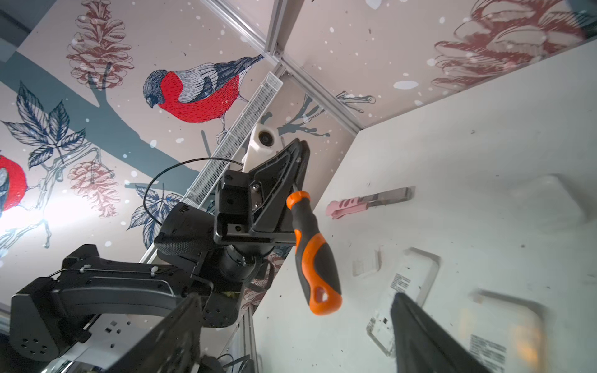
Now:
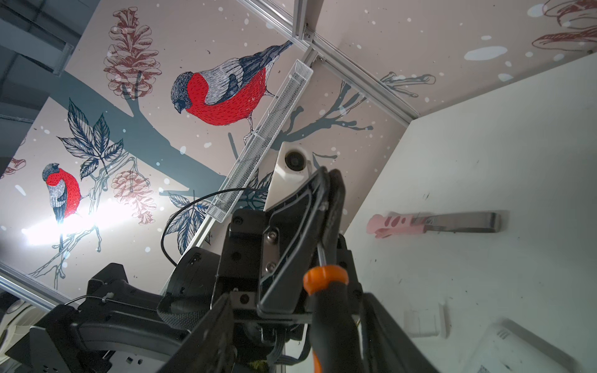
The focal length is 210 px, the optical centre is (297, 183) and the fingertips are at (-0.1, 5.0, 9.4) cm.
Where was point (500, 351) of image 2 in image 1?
[406, 261]
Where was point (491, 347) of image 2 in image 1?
[401, 262]
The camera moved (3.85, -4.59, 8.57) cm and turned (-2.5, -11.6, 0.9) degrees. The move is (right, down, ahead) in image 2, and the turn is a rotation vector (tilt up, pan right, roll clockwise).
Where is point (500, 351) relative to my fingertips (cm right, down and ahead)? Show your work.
Match in image 1: (406, 261)
Lens distortion: small
Corrected for the turn = (406, 261) rotated by (2.5, 11.6, -0.9) degrees = (466, 259)
Shift in y = 259 - 351 = -92 px
Pixels from centre = 259 - 183 = 76 px
Depth = (focal length × move down - pixels from centre × move ahead) / shift = (210 × (-4.59) - 76 × 8.57) / (-92) = (-963.9 - 651.32) / (-92) = -1615.22 / (-92) = 17.6 cm
Right of the camera ≈ 17.1 cm
Down from the camera ≈ 13.2 cm
From the fingertips = (right, down, depth) - fingertips = (17.1, 13.2, 17.6) - (-0.1, 5.0, 9.4) = (17.2, 8.2, 8.2) cm
Between the fingers? no
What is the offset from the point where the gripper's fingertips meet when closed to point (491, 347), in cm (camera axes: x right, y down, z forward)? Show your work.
Match in image 1: (401, 262)
Lens distortion: small
Corrected for the turn = (401, 262) rotated by (2.5, 11.6, -0.9) degrees = (460, 259)
Shift in y = 259 - 347 = -88 px
Pixels from centre = 259 - 183 = 76 px
Depth = (focal length × move down - pixels from centre × move ahead) / shift = (210 × (-4.59) - 76 × 8.57) / (-88) = (-963.9 - 651.32) / (-88) = -1615.22 / (-88) = 18.4 cm
Right of the camera ≈ 17.0 cm
Down from the camera ≈ 13.5 cm
From the fingertips = (right, down, depth) - fingertips = (17.0, 13.5, 18.4) - (-0.1, 5.0, 9.4) = (17.1, 8.5, 9.0) cm
Between the fingers? no
